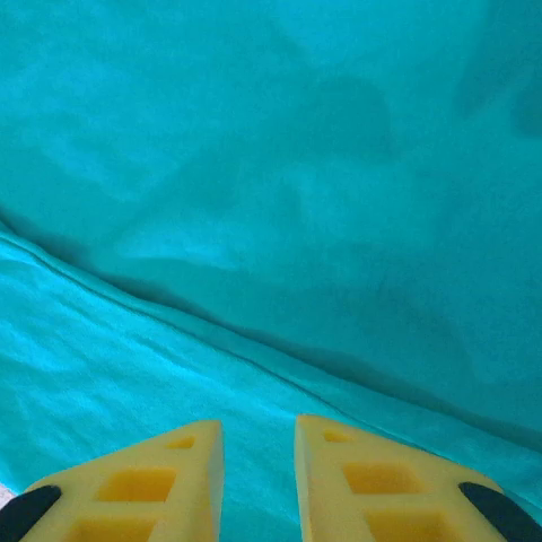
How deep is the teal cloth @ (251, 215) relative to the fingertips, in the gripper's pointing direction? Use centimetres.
6.1

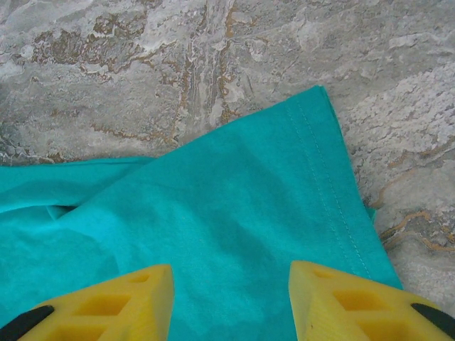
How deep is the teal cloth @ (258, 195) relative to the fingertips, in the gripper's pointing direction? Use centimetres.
6.5

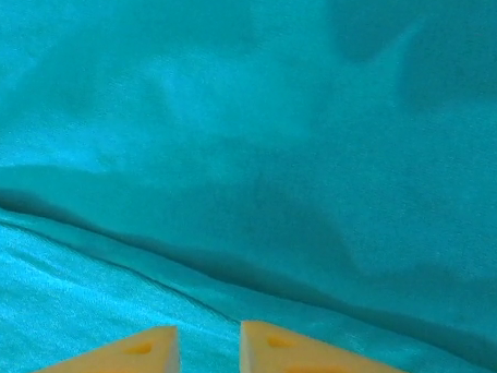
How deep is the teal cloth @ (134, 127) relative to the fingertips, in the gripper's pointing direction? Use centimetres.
4.6

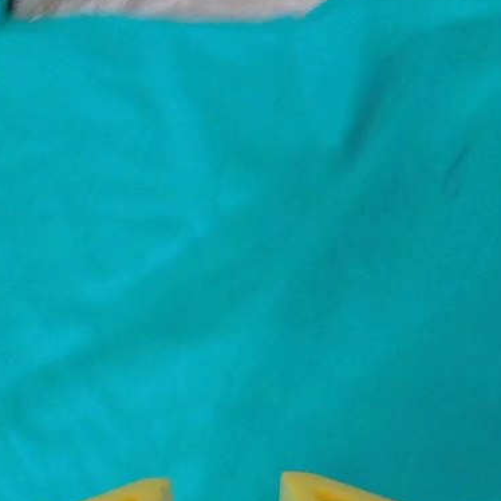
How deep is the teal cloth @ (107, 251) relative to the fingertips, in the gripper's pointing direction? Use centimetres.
16.8

